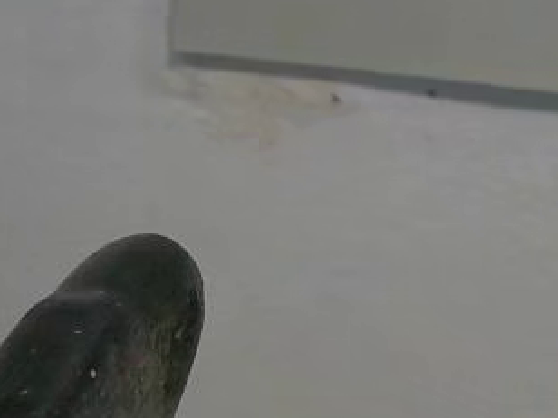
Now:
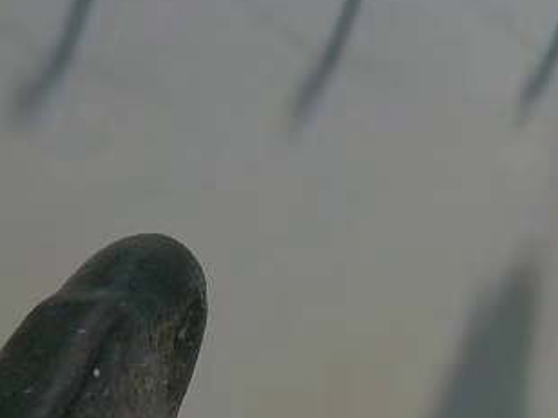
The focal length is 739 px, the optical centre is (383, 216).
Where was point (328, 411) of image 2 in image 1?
[460, 42]
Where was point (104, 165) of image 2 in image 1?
out of view
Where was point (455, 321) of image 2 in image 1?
[538, 6]
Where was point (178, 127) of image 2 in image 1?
out of view
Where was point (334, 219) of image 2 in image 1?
out of view
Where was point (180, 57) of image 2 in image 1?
out of view
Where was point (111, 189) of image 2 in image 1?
out of view
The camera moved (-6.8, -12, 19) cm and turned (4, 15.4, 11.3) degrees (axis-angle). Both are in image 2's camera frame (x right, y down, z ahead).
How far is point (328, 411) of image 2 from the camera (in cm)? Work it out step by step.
Match in image 1: (460, 42)
Lens distortion: small
Without the rotation = (460, 42) rotated by (-4, -15.4, -11.3) degrees = (231, 102)
Parallax in y = 102 - 411 = -309 px
Pixels from centre = 102 - 216 = -114 px
Depth = (focal length · move down - pixels from centre · move ahead) / parallax = (739 · (-12) - (-114) · 19) / (-309) = (-8868 - (-2166)) / (-309) = -6702 / (-309) = 21.7 cm
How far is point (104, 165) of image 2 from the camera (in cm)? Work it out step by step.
Match in image 1: out of view, so can't triangulate
Depth by eye ≈ 17.1 cm
